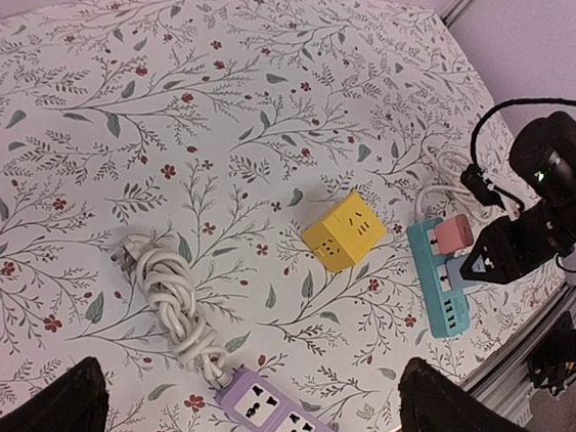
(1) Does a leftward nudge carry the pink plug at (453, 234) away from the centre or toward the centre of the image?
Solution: toward the centre
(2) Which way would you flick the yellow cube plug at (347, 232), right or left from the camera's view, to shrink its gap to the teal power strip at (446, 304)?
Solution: right
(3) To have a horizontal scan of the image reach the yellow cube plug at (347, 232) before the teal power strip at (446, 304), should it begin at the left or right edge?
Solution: left
